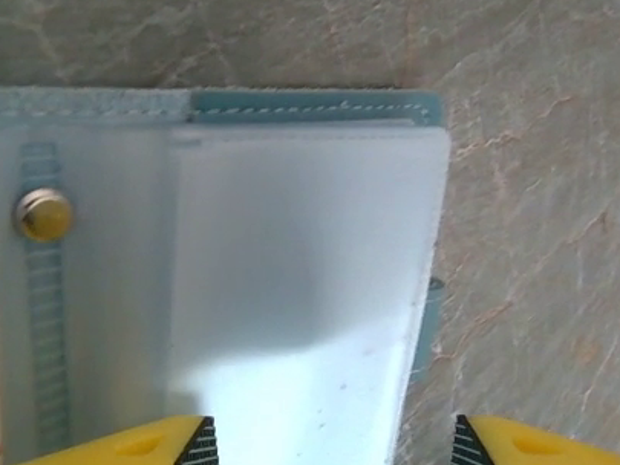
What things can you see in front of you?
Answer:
An open card holder with clear sleeves and a metal snap, on a stone-patterned surface
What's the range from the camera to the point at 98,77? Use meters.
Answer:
0.079m.
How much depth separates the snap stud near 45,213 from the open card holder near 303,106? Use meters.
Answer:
0.027m.
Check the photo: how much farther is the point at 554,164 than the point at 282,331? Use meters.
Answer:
0.081m.
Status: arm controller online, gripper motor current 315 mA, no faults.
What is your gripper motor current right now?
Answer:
315 mA
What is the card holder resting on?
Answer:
A grey-brown stone-patterned surface
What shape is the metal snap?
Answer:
Round
